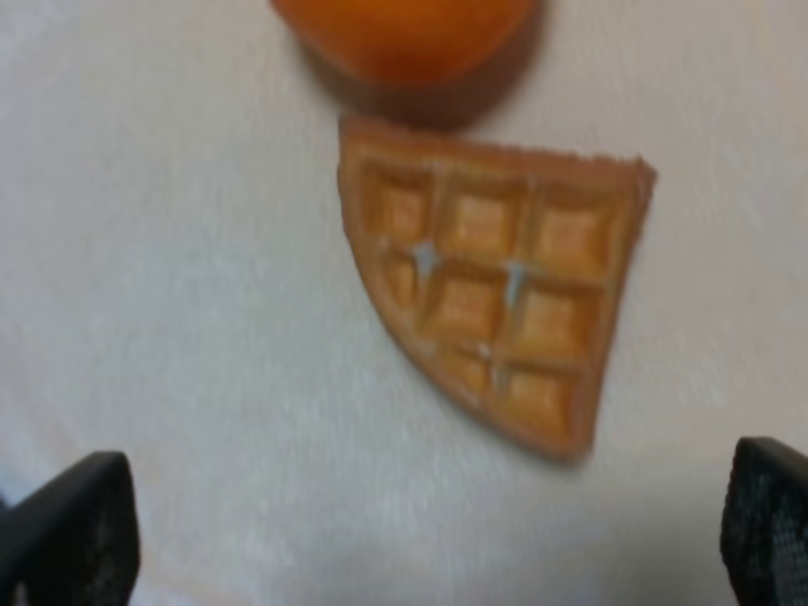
Give the horizontal offset in the image from the fingertips to the waffle. Round it. Tell me briefly.
2 cm right or so.

how far from the orange are the gripper tips right now
Round it. Tell me briefly.
My estimate: 10 cm.

Is the gripper going to be short of the waffle even after moving 10 cm in the direction it points? Yes or no?
no

